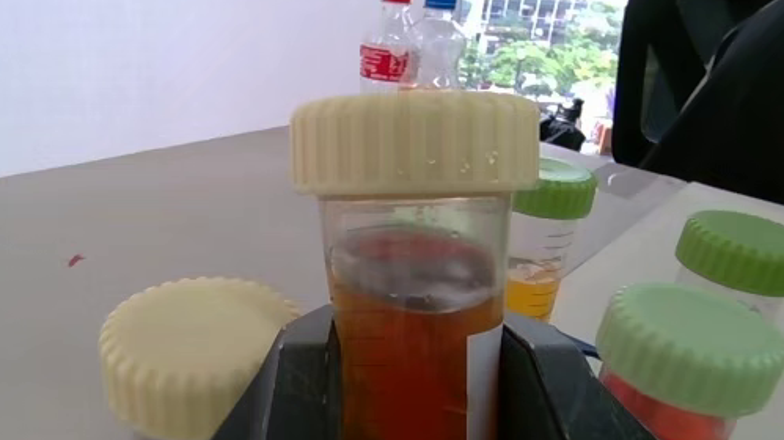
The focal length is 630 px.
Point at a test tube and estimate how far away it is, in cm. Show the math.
Pixel: (693, 363)
Endpoints: (606, 315), (743, 415)
Apparent size = √((743 − 606)² + (415 − 315)²) = 170 px
Physical size ≈ 3.3 cm
Distance from the camera = focal length × physical size ÷ apparent size = 630 × 3.3 ÷ 170 = 12.2 cm
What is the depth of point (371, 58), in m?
0.66
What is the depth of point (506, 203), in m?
0.08
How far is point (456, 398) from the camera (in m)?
0.08
